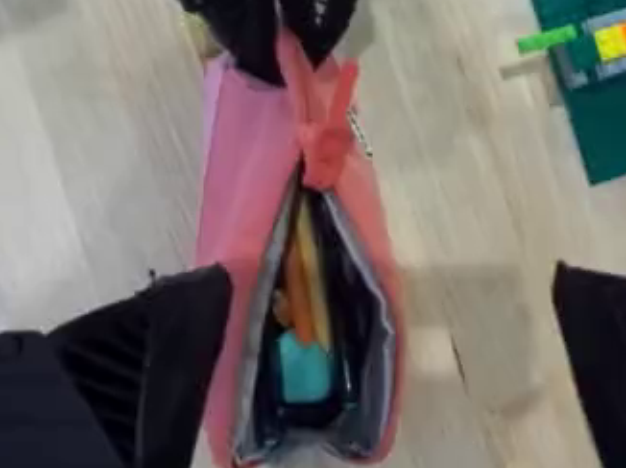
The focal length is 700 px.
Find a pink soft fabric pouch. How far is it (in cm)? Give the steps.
Location: (285, 156)
Endpoints: (287, 33), (306, 441)
Span in pixels = √((306 - 287)² + (441 - 33)²) = 408 px
Physical span ≈ 20.4 cm
Depth = focal length · physical span / span in pixels = 700 · 20.4 / 408 = 35.0 cm
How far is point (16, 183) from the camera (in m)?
0.383
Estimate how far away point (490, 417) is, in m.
0.418
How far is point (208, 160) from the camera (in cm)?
37.0
